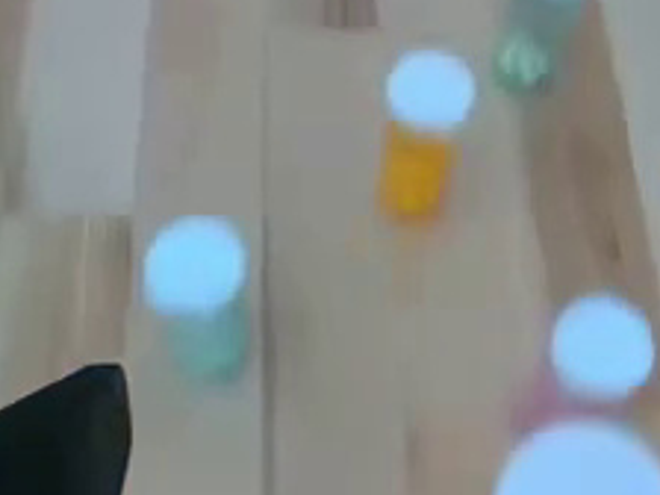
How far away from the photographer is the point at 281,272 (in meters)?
0.319

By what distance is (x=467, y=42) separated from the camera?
1.204 ft

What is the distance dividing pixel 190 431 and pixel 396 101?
0.387 feet

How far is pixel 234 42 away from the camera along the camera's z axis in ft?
1.186

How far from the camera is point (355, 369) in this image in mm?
305

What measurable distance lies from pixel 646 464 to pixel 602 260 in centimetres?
11.3

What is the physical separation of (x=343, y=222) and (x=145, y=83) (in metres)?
0.091

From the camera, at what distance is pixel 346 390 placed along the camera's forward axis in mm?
302

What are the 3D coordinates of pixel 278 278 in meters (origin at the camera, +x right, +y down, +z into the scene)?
(-0.017, 0.010, 0.318)

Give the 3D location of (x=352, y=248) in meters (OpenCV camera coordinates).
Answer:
(0.008, 0.000, 0.324)

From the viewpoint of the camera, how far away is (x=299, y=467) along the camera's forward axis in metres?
0.291

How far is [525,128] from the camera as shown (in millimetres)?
350

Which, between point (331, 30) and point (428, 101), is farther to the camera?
point (331, 30)

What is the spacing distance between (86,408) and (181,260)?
15.7 centimetres

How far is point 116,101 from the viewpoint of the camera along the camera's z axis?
0.347 m

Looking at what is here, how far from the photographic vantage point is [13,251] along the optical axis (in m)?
0.318

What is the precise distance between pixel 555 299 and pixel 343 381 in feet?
0.254

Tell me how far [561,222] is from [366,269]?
0.072m

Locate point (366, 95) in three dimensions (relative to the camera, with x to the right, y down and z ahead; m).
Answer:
(0.014, -0.056, 0.353)

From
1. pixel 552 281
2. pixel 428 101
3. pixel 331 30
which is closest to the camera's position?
pixel 428 101

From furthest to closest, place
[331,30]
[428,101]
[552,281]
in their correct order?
[331,30]
[552,281]
[428,101]

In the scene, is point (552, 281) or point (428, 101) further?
point (552, 281)
